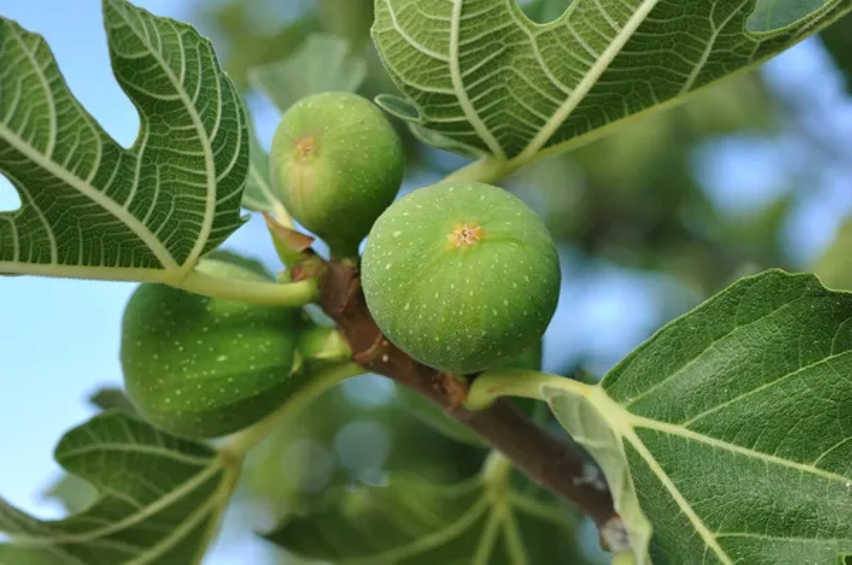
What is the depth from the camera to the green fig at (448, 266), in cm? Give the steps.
Edges: (360, 277), (560, 277)
Actual size across the view ≈ 3.8 cm
Size in the image = 560 - 360 = 200 px
Focal length ≈ 2430 px
Distance from the camera = focal length × actual size / size in the image = 2430 × 3.8 / 200 = 46.2 cm
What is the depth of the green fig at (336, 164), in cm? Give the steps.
Edges: (338, 92), (338, 257)
Actual size across the view ≈ 3.3 cm
Size in the image = 257 - 92 = 165 px
Distance from the camera = focal length × actual size / size in the image = 2430 × 3.3 / 165 = 48.6 cm
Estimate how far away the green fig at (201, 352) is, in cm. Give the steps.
Edges: (122, 373), (305, 373)
Actual size across the view ≈ 3.7 cm
Size in the image = 305 - 122 = 183 px
Distance from the camera = focal length × actual size / size in the image = 2430 × 3.7 / 183 = 49.1 cm
